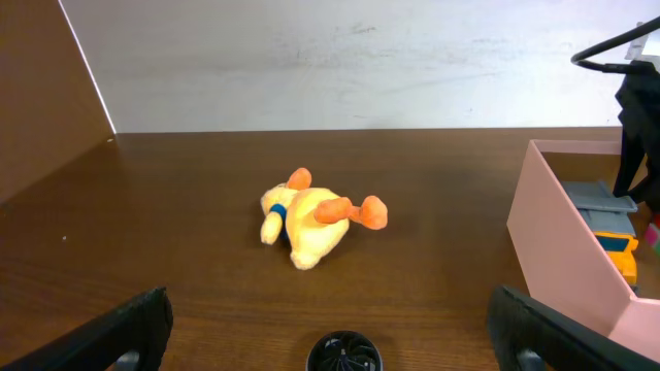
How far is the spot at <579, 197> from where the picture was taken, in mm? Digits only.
288
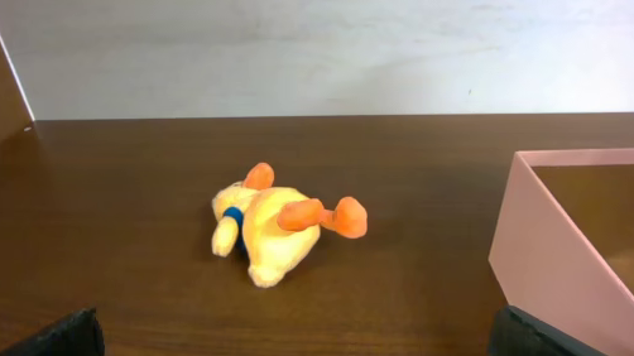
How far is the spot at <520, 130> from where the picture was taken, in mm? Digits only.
551
